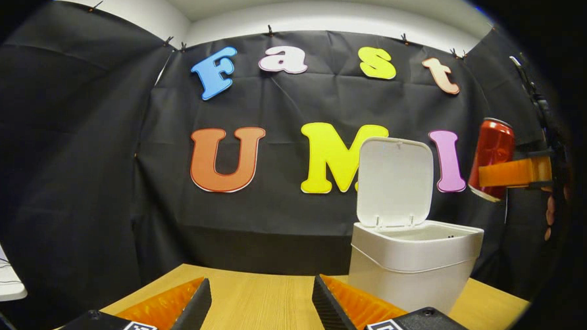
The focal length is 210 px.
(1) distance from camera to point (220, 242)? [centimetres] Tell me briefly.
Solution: The camera is separated from point (220, 242) by 66.0 centimetres.
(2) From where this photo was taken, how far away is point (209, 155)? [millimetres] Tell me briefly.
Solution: The range from the camera to point (209, 155) is 740 millimetres.
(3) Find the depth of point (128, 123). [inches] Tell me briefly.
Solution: Relative to the camera, point (128, 123) sits at a depth of 25.3 inches.
